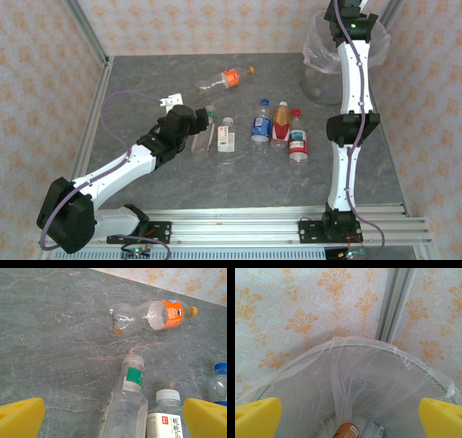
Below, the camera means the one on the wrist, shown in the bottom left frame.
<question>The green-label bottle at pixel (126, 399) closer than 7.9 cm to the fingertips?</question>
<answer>no</answer>
